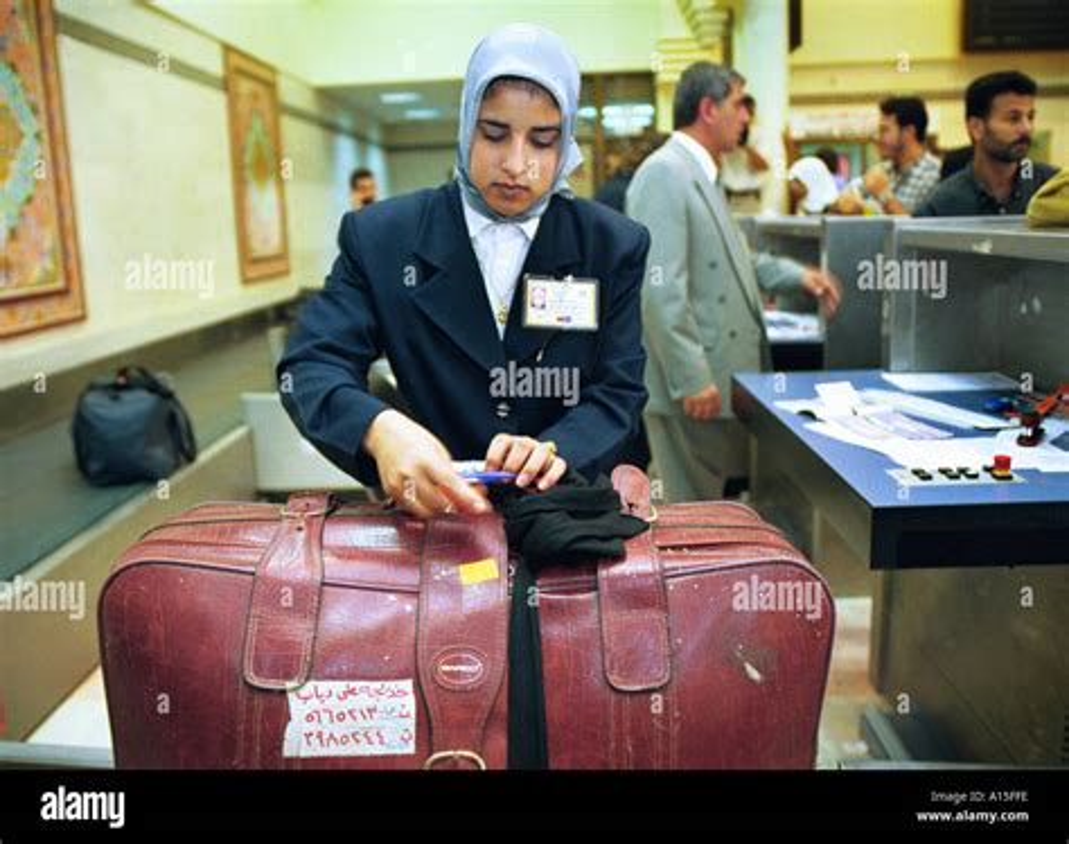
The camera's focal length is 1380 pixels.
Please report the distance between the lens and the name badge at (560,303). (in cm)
I'd estimate 174.8 centimetres.
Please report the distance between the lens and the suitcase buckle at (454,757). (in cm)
I'd estimate 144.2 centimetres.
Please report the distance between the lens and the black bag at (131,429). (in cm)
I'd estimate 338.2 centimetres.
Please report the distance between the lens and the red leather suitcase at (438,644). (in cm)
I'd estimate 144.9 centimetres.
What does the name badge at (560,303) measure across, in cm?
Maybe 9.2 centimetres.
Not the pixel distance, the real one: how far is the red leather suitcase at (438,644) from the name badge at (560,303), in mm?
Around 505 millimetres.
